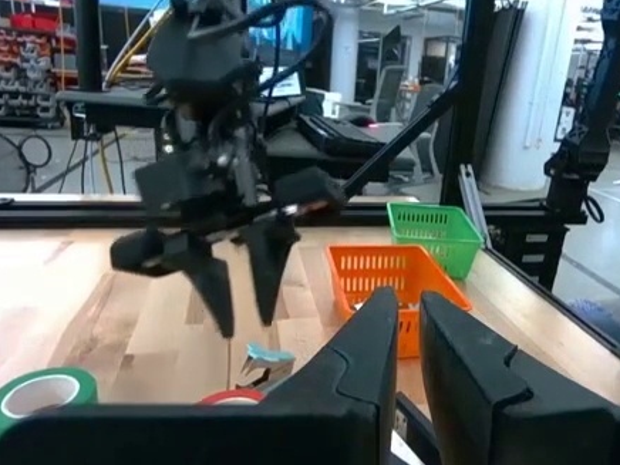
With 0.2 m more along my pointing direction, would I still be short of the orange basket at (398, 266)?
Yes
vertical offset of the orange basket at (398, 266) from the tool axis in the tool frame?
0.167 m down
